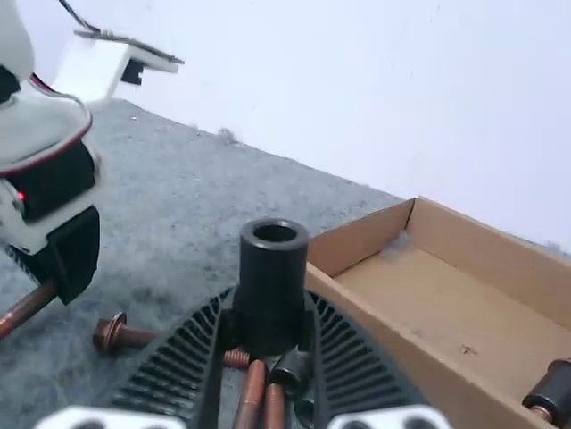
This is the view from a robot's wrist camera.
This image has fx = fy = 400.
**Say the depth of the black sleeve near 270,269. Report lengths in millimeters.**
About 105 mm from the camera.

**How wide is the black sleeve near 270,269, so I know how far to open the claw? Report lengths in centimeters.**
It's about 1.8 cm across.

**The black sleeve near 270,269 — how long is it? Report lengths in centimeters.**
It comes to about 3.9 cm.

